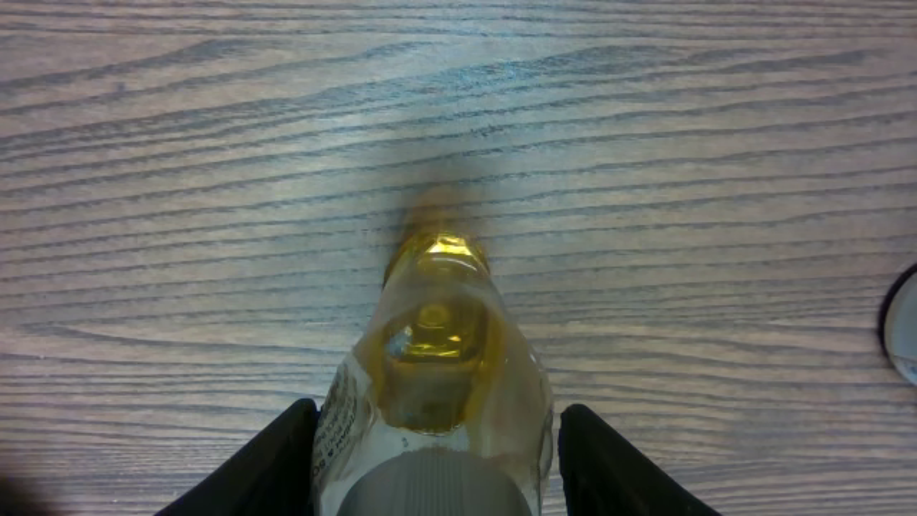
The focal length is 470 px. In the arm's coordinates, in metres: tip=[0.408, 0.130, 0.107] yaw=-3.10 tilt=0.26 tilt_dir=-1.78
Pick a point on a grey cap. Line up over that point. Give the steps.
Grey cap: pixel (431, 482)
Spot straight below the gripper: (439, 290)
Offset right in the picture ≈ -0.005 m
Offset up in the picture ≈ 0.010 m (measured parallel to the ground, though from here the point appears below the landing spot)
Picture right, in the arm's axes = (cos(yaw), sin(yaw)) = (cos(-3.10), sin(-3.10)) = (-0.999, -0.042)
Picture up, in the arm's axes = (-sin(yaw), cos(yaw)) = (0.042, -0.999)
Move = offset right * picture right + offset up * picture up = -0.005 * (-0.999, -0.042) + 0.010 * (0.042, -0.999) = (0.005, -0.010) m
Target = tip + move = (0.408, 0.130) + (0.005, -0.010) = (0.413, 0.120) m
Distance to move = sqrt(0.005^2 + (-0.010)^2) = 0.011 m
Lined up before the move (within 0.02 m)? 0.011 < 0.02, so yes
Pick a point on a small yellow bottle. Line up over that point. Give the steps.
Small yellow bottle: pixel (437, 413)
Spot straight below the gripper: (439, 290)
Offset right in the picture ≈ -0.003 m
Offset up in the picture ≈ 0.014 m (measured parallel to the ground, though from here the point appears below the landing spot)
Picture right, in the arm's axes = (cos(yaw), sin(yaw)) = (cos(-3.10), sin(-3.10)) = (-0.999, -0.042)
Picture up, in the arm's axes = (-sin(yaw), cos(yaw)) = (0.042, -0.999)
Move = offset right * picture right + offset up * picture up = -0.003 * (-0.999, -0.042) + 0.014 * (0.042, -0.999) = (0.004, -0.014) m
Target = tip + move = (0.408, 0.130) + (0.004, -0.014) = (0.412, 0.116) m
Distance to move = sqrt(0.004^2 + (-0.014)^2) = 0.015 m
Lined up before the move (within 0.02 m)? 0.015 < 0.02, so yes
